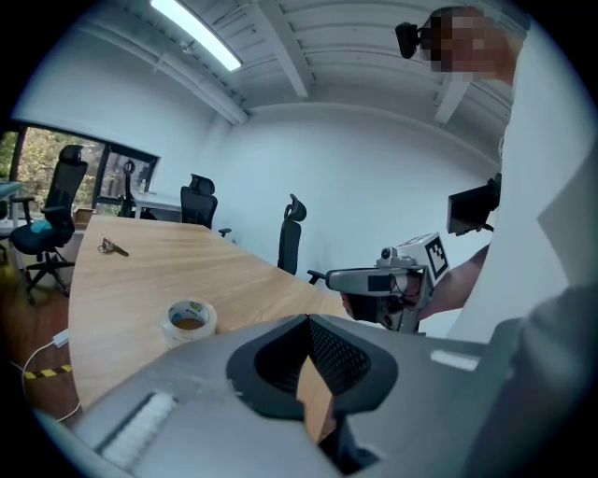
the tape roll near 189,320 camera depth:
22 cm
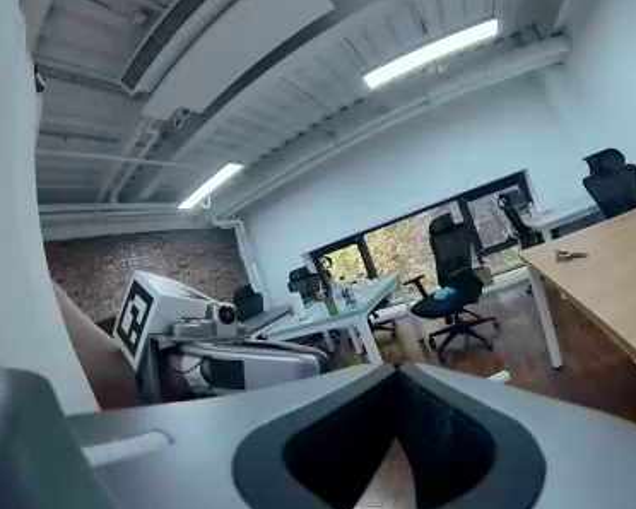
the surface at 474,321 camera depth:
183 cm
